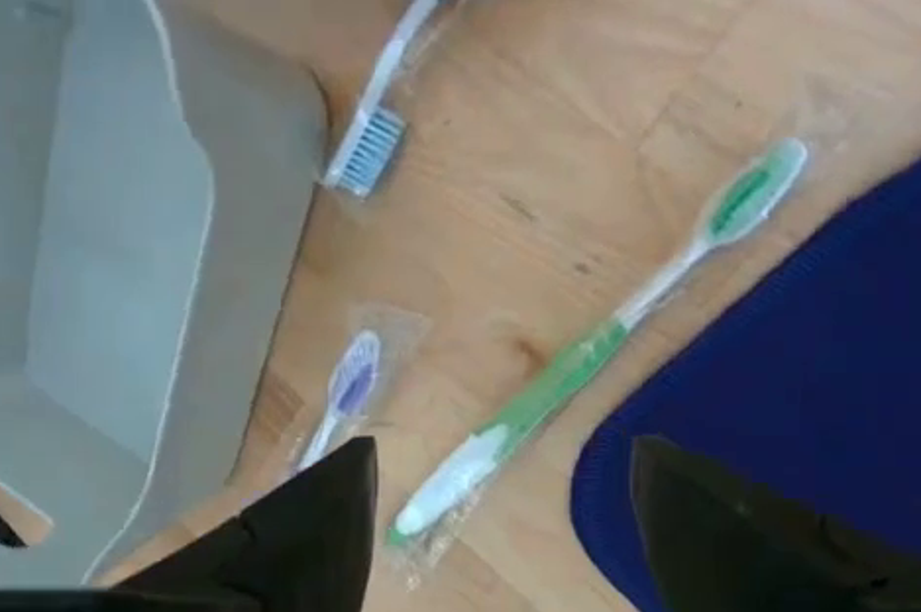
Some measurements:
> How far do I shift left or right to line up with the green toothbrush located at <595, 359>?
3.9 centimeters right.
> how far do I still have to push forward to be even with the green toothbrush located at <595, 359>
9.5 centimeters ahead.
